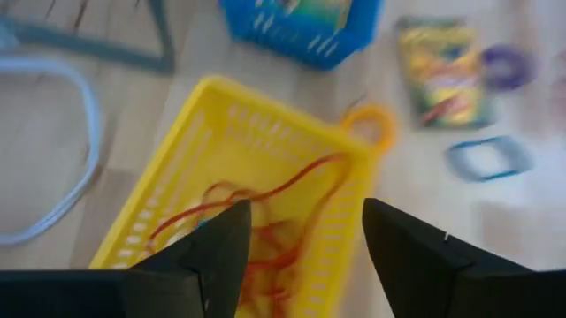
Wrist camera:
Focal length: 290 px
Query: would 7 cm of forward travel leave the gripper short of the yellow tray @ 240,140
A: Yes B: No
Result: A
Query: The yellow tray @ 240,140 sits on which side of the fingers, left or right?
A: left B: right
Result: A
